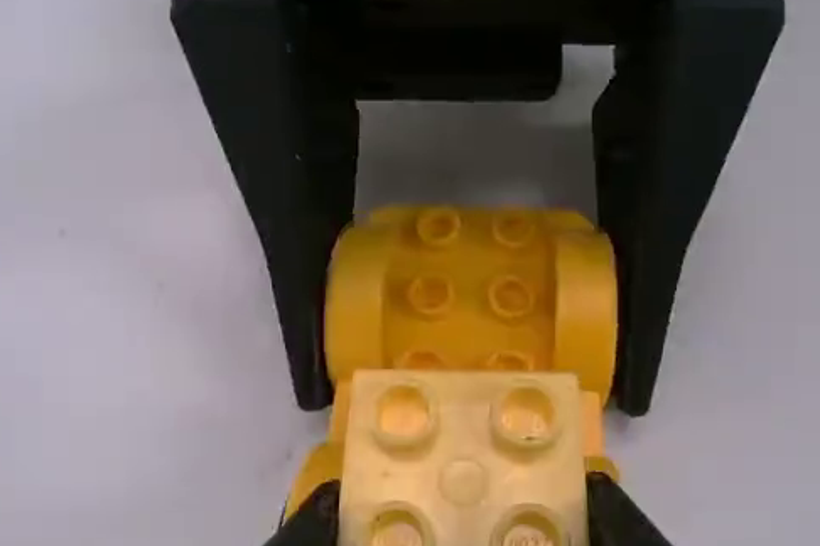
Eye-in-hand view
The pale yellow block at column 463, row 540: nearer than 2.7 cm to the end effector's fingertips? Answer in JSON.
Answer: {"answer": true}
